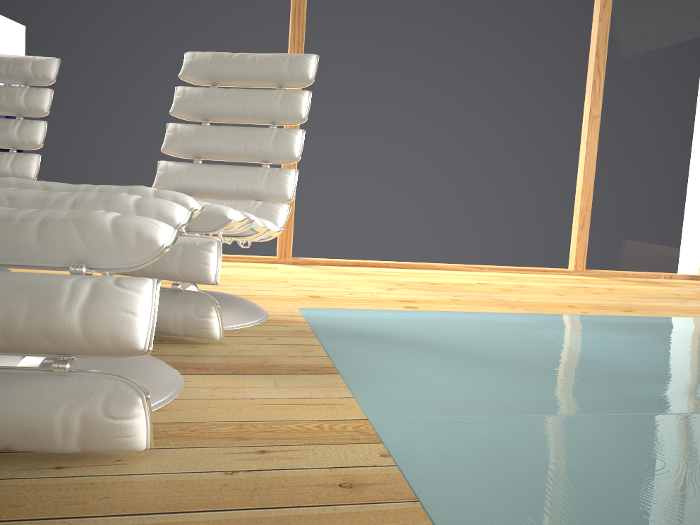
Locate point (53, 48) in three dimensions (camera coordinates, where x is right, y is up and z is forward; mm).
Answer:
(-1536, 1111, 3207)

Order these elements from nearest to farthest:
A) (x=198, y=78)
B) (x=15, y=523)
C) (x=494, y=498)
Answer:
(x=15, y=523)
(x=494, y=498)
(x=198, y=78)

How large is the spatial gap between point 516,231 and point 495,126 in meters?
0.66

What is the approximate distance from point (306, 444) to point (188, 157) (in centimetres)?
158

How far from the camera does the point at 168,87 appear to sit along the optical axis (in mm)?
3346

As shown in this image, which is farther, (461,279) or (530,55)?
(530,55)

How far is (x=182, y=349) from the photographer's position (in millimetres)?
1699

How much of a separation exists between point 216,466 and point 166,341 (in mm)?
808

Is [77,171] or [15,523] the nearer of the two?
[15,523]

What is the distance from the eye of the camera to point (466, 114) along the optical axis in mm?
3716

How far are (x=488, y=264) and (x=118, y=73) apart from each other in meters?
2.39

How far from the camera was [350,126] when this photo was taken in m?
3.58

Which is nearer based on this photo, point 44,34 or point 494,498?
point 494,498

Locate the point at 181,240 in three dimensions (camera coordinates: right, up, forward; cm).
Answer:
(-46, 6, 170)

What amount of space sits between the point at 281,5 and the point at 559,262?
7.50 ft

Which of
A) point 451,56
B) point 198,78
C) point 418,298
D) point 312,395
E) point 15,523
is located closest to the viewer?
point 15,523

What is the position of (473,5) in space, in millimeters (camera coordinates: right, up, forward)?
(725, 1511, 3636)

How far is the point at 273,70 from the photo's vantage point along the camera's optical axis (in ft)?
7.79

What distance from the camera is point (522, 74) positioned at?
12.3 feet

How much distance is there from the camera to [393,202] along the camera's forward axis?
12.1 feet

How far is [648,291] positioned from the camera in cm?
349

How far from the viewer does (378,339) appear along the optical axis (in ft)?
6.44

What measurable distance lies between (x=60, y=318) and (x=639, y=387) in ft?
4.57
